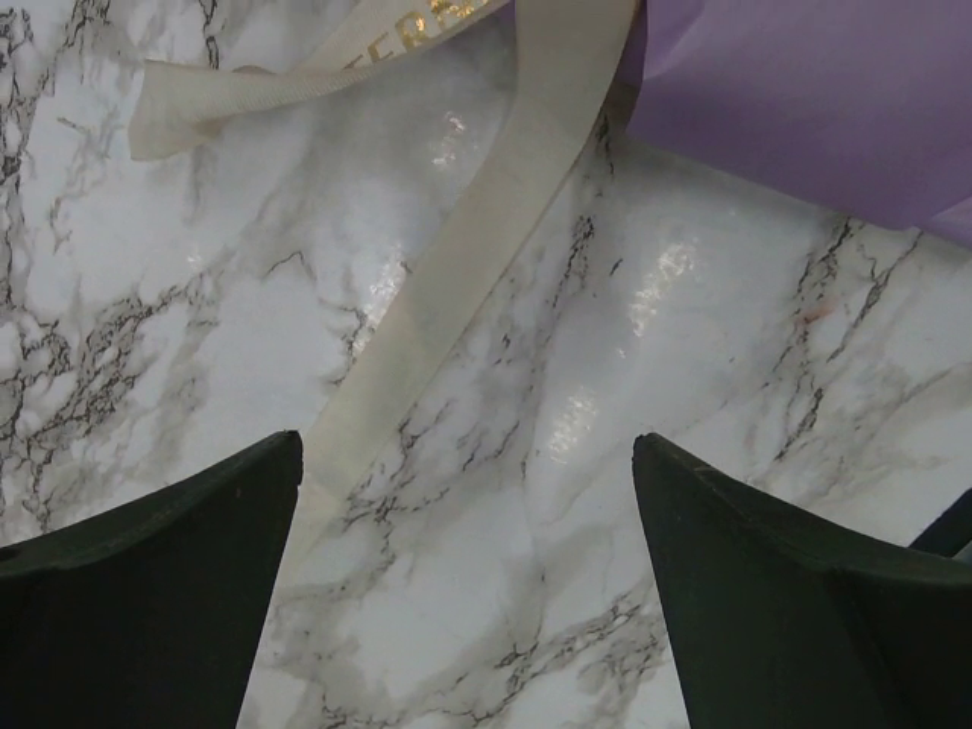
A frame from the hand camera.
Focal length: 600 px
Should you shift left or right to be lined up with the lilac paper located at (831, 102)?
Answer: right
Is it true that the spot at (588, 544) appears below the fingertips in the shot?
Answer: yes
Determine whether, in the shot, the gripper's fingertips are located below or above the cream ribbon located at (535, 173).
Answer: below
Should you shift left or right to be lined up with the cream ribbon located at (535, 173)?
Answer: right
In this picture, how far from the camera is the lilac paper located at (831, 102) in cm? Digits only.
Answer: 12.7
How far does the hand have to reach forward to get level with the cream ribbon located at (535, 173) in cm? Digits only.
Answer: 8.3
